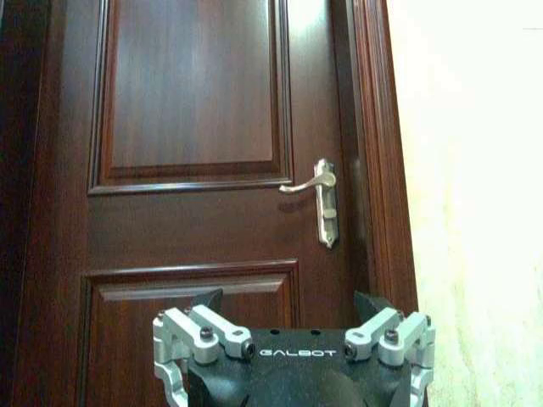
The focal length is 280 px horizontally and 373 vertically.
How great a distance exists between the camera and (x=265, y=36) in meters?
0.66

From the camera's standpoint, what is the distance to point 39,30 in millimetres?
608

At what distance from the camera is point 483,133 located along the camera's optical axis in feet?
1.73

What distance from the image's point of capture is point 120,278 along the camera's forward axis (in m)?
0.56

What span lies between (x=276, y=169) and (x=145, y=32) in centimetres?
39.2

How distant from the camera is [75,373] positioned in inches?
20.84

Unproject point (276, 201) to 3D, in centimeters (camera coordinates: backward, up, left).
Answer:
(-59.5, 0.9, -0.4)

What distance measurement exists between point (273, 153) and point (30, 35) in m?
0.55

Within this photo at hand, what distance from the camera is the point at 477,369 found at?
47.1 centimetres

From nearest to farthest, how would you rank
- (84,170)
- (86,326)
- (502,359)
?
(502,359), (86,326), (84,170)

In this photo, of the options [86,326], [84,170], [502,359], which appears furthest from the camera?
[84,170]

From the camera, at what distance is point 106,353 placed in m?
0.54

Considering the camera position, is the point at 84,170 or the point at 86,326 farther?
the point at 84,170

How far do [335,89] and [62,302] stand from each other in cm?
67.0

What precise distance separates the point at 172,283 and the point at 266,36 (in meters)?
0.47

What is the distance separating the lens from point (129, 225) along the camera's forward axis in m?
0.57

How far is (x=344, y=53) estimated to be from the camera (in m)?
0.62

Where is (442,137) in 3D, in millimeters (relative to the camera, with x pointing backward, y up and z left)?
(-525, 99, -322)

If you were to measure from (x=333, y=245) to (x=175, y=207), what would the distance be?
342mm

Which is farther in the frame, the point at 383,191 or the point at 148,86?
the point at 148,86

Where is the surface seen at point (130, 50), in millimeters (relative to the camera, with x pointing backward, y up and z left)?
(-635, 271, 333)

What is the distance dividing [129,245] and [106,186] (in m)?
0.11

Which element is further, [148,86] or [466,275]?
[148,86]
